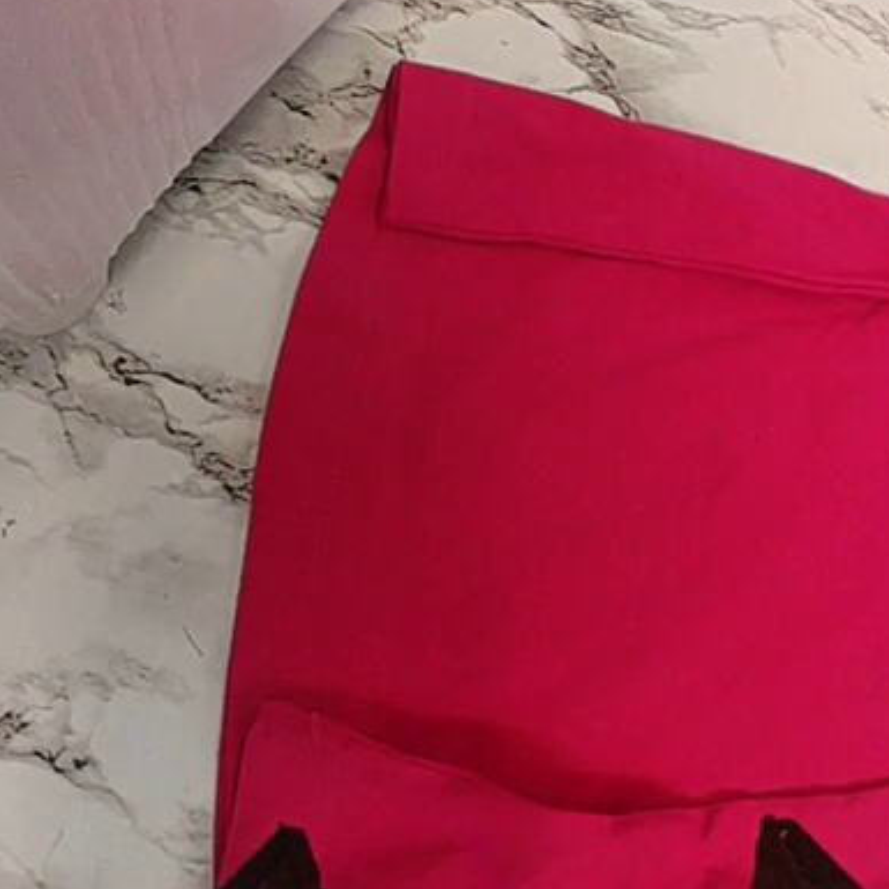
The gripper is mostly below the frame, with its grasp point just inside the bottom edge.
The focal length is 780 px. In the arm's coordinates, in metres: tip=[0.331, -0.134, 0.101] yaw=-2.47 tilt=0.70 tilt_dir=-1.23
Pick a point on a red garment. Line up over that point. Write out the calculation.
Red garment: pixel (712, 490)
Spot straight below the gripper: (441, 762)
Offset right in the picture ~ 0.077 m
Offset up in the picture ~ 0.069 m
Picture right, in the arm's axes = (cos(yaw), sin(yaw)) = (cos(-2.47), sin(-2.47)) = (-0.783, -0.622)
Picture up, in the arm's axes = (-sin(yaw), cos(yaw)) = (0.622, -0.783)
Move = offset right * picture right + offset up * picture up = 0.077 * (-0.783, -0.622) + 0.069 * (0.622, -0.783) = (-0.017, -0.102) m
Goal = tip + move = (0.331, -0.134) + (-0.017, -0.102) = (0.314, -0.236) m
Length of the move = sqrt((-0.017)**2 + (-0.102)**2) = 0.103 m
Lined up before moving (within 0.02 m)? 0.103 >= 0.02, so no
